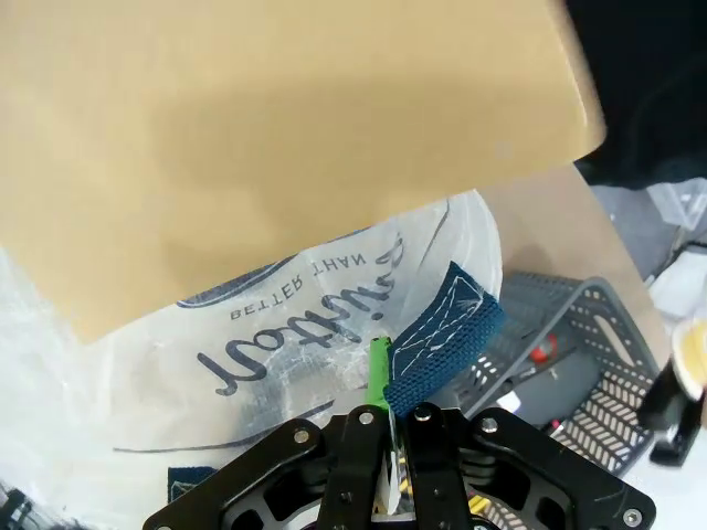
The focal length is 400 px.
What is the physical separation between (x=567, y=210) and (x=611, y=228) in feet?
0.255

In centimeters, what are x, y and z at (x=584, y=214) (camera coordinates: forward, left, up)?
(40.6, -25.8, 6.6)

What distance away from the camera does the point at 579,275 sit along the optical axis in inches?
16.37

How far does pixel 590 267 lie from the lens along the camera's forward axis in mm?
418

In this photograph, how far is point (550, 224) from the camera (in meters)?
0.400

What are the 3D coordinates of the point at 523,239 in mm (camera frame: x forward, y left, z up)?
(397, -172, 35)

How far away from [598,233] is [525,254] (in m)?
0.109

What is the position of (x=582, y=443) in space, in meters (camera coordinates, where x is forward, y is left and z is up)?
(0.423, -0.284, -0.217)

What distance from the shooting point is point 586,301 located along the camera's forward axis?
0.368 metres

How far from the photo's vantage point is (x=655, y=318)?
1.479 ft

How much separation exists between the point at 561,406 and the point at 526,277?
18.8cm

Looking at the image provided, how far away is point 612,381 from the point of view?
419 mm

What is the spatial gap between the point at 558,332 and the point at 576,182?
17.2 centimetres

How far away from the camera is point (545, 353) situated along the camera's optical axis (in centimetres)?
41.8

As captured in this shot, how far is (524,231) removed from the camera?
396 mm

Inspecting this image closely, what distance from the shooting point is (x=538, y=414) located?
1.422 ft

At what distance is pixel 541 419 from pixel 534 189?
0.274 m
